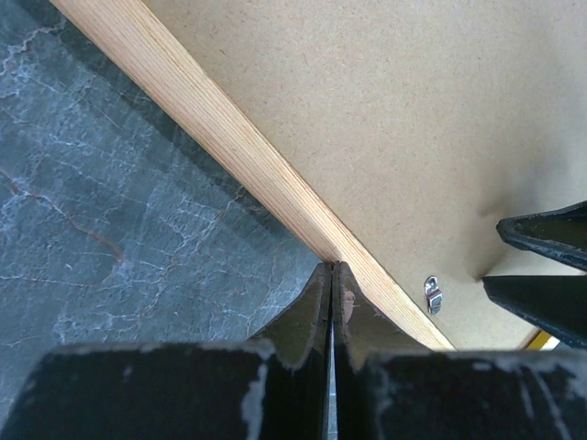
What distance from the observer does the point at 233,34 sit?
0.376 ft

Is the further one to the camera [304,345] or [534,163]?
[534,163]

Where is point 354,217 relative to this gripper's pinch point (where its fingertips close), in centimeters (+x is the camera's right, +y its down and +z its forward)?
(1.0, -2.0, 0.5)

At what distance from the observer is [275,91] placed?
0.125m

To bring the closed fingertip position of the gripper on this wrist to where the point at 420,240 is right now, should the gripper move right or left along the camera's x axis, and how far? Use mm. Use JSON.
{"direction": "right", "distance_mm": 43}

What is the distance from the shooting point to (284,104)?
12.7 centimetres

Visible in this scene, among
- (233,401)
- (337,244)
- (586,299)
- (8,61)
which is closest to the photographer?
(233,401)

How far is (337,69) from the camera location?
0.426 feet

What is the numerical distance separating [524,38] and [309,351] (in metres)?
0.162

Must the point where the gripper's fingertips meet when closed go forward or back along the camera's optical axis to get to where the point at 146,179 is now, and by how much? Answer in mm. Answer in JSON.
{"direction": "back", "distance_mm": 18}

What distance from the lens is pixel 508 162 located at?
0.179 metres

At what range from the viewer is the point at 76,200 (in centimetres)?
12.5

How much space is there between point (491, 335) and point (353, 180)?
150 mm

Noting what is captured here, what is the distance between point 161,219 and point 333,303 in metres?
0.067

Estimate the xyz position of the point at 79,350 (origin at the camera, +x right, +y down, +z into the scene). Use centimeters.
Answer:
(-1.8, 1.1, 3.6)

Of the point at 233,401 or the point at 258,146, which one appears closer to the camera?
the point at 233,401

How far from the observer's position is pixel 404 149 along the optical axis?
0.498ft

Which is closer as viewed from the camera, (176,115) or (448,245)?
(176,115)

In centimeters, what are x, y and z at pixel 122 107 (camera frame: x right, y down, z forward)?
(-4.9, -3.3, 12.1)

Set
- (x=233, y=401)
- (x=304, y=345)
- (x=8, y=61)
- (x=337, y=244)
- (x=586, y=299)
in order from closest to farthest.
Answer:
(x=233, y=401) < (x=304, y=345) < (x=8, y=61) < (x=337, y=244) < (x=586, y=299)

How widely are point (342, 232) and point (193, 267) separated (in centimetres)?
5.5

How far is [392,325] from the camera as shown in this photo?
85 millimetres

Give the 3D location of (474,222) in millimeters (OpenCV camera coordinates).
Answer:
(88, 1, 183)

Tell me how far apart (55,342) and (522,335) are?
0.817 ft

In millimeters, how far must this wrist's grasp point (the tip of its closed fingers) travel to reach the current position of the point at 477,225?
85

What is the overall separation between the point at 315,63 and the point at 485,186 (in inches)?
4.09

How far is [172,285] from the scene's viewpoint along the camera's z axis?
0.483ft
